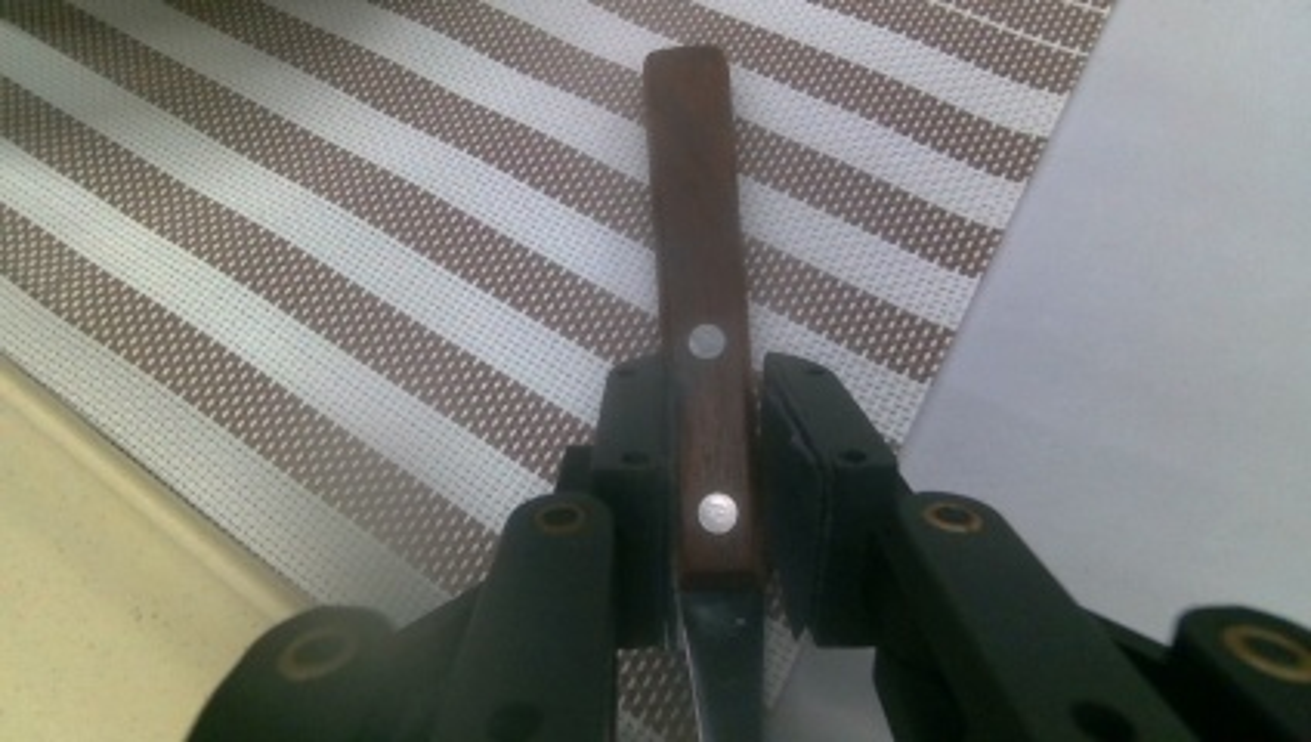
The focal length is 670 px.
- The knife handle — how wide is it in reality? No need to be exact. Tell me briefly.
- My estimate is 0.01 m.
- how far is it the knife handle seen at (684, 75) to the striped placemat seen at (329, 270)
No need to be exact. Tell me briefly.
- The distance is about 0.08 m.
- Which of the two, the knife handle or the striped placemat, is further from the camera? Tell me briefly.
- The striped placemat, I'd say.
